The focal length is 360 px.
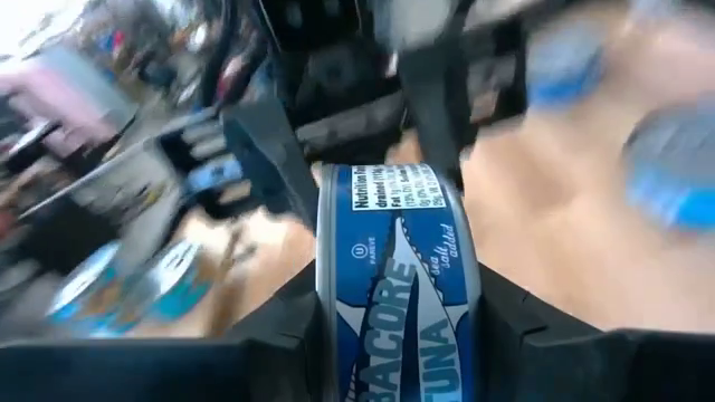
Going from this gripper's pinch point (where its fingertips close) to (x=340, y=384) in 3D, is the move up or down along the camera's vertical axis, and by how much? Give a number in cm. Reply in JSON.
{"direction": "down", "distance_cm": 1.7}

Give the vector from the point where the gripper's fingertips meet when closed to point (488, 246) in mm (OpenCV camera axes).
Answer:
(97, 16, 189)

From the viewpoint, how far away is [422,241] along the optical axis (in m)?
0.08

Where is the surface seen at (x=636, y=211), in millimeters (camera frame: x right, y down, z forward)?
(198, 5, 256)

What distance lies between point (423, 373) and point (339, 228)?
35 millimetres

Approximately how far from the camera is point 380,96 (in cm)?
18.0

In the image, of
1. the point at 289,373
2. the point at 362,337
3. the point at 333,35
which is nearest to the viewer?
the point at 289,373

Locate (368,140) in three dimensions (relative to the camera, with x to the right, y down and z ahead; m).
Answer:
(0.004, -0.033, 0.185)

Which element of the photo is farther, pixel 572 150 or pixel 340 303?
pixel 572 150

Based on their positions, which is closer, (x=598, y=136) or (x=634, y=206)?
(x=634, y=206)

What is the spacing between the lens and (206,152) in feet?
0.59

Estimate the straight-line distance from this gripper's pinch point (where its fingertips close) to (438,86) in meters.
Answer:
0.08

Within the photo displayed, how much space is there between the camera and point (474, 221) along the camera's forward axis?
0.33 m

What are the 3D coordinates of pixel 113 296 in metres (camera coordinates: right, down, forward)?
(-0.252, 0.094, 0.366)

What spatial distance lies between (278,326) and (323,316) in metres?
0.01

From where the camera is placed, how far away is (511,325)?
0.06 m

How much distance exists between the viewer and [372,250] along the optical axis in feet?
0.26

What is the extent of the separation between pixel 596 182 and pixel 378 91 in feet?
0.71

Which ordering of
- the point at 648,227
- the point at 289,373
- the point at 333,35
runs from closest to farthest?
the point at 289,373, the point at 333,35, the point at 648,227

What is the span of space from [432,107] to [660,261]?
19.7 cm

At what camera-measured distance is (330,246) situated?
0.08 meters

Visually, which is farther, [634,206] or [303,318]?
[634,206]

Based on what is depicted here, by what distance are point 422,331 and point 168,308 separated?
1.181 ft

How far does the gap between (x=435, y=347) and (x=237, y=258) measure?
37.5cm

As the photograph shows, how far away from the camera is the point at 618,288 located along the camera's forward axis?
228 mm

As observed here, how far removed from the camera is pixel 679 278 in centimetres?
21.5

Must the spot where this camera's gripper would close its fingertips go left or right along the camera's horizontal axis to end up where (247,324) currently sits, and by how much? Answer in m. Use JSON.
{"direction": "left", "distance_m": 0.029}
